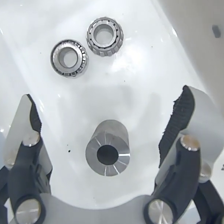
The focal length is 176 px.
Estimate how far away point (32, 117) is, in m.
0.098
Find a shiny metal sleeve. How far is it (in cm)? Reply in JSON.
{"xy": [109, 148], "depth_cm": 14.8}
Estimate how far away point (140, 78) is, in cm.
18.5
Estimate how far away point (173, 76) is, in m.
0.180
